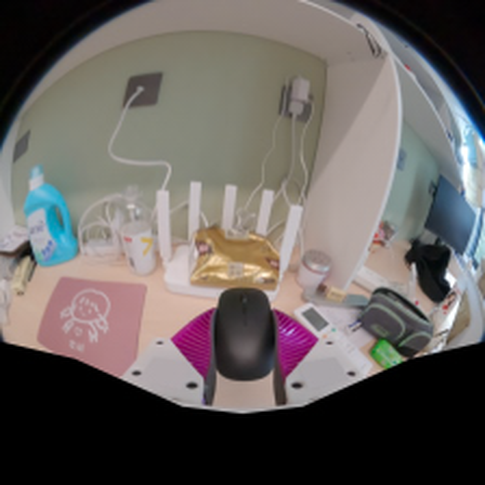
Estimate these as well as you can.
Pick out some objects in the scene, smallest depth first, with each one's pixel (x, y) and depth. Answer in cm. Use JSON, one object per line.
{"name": "white remote control", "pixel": [308, 315], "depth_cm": 31.8}
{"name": "gold foil package", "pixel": [219, 258], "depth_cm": 32.8}
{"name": "white power adapter", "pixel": [299, 96], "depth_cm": 32.8}
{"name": "glass jar", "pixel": [315, 267], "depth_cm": 37.4}
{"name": "white power adapter", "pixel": [102, 247], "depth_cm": 38.3}

